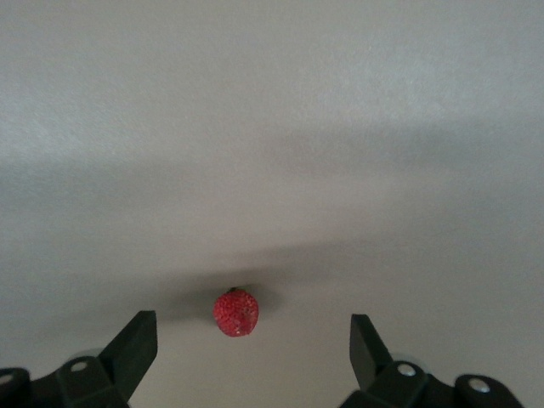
range to point (71, 201): 210 millimetres
range to point (19, 252): 213 millimetres
range to point (366, 67): 211 millimetres
range to point (465, 365): 268 millimetres
range to point (19, 82): 192 millimetres
